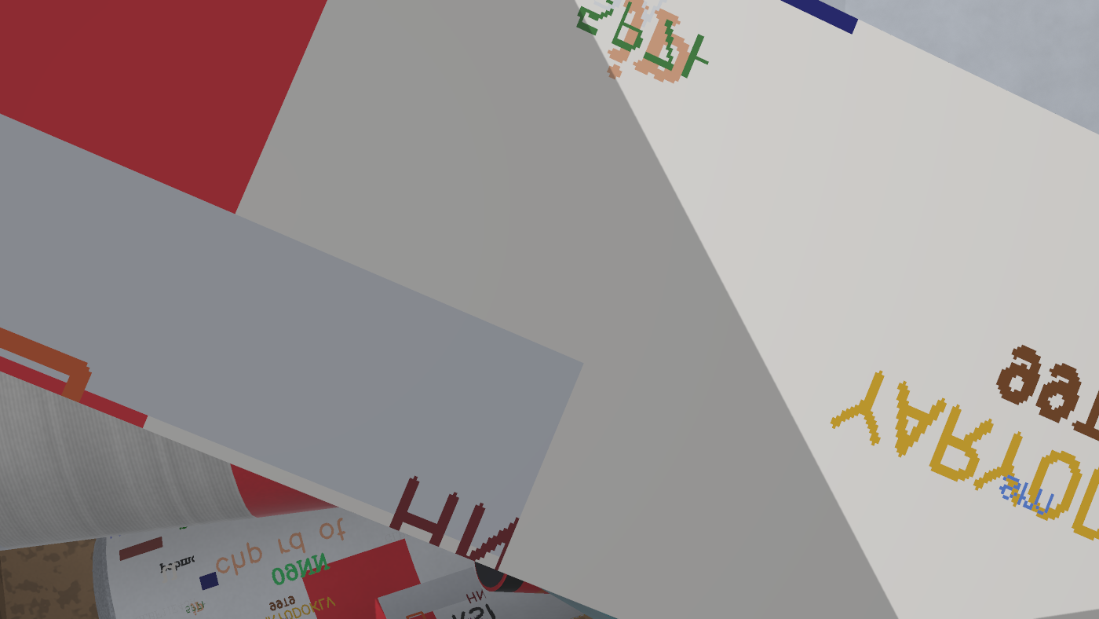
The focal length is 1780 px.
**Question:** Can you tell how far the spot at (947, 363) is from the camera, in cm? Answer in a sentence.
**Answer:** It's 18.0 cm away.

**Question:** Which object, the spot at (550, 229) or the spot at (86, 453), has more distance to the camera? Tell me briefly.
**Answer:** The spot at (86, 453), by depth.

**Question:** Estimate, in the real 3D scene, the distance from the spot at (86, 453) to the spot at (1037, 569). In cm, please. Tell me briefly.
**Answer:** approx 17.0 cm

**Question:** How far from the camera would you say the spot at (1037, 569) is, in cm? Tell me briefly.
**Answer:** 18.2 cm.

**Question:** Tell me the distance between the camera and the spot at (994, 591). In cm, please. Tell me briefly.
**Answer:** About 18.1 cm from the camera.

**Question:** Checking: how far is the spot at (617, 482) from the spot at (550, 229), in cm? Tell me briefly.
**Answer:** Straight line: 2.5 cm.

